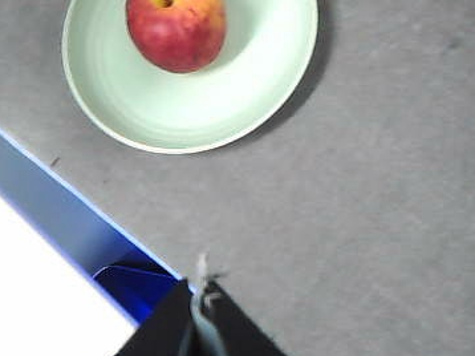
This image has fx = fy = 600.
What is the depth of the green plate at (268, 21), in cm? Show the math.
Real size ≈ 19.7 cm
Edges: (63, 33), (317, 33)
Apparent size = 317 - 63 = 254 px
Distance = focal length * real size / apparent size = 600 * 19.7 / 254 = 46.5 cm
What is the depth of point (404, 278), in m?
0.407
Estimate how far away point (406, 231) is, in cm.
41.3
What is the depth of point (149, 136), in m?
0.455
